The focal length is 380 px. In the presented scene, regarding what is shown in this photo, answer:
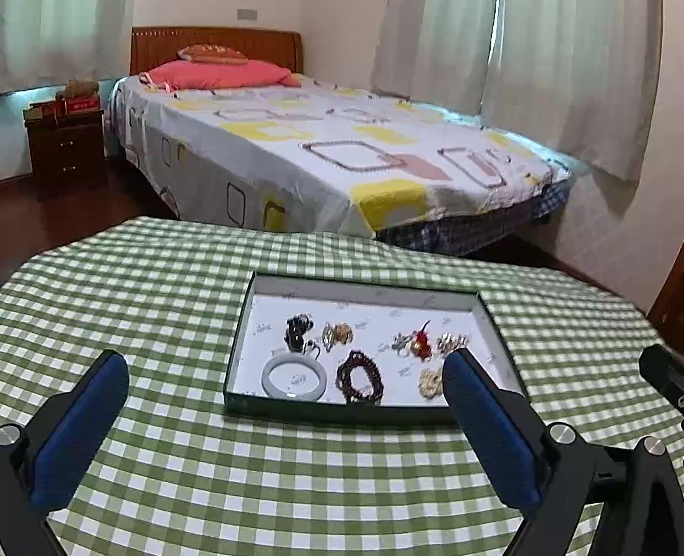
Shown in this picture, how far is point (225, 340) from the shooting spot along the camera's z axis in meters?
0.435

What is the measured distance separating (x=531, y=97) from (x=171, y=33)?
216.7 centimetres

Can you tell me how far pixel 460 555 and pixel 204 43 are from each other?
278.0cm

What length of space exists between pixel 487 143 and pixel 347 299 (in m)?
1.274

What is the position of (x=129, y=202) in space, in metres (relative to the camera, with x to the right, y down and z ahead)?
(-1.094, -0.380, 1.737)

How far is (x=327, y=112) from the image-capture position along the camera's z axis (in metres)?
1.443

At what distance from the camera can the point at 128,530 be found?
0.731 feet

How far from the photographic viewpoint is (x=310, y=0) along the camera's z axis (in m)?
2.390

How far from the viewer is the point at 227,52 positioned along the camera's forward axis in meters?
1.942

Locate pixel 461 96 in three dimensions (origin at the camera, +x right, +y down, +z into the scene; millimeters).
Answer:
(656, -928, 1783)

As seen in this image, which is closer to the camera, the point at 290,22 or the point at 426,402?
the point at 426,402

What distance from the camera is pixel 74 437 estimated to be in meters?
0.070

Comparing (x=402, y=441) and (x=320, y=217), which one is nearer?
(x=402, y=441)

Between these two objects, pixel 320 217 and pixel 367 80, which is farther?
pixel 367 80

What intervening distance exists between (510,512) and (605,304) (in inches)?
20.99

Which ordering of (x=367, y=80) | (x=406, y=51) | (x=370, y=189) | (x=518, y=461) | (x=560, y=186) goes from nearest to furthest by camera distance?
(x=518, y=461) < (x=370, y=189) < (x=560, y=186) < (x=406, y=51) < (x=367, y=80)

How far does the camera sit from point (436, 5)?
1652mm

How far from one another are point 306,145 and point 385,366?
2.241 feet

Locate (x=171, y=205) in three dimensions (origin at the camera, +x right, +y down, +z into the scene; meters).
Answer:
(-0.668, -0.282, 1.379)

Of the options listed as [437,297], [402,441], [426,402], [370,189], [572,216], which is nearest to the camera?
[402,441]

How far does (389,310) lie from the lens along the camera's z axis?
533 millimetres

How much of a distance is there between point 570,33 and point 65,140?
8.518 feet

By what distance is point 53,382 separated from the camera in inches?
12.44
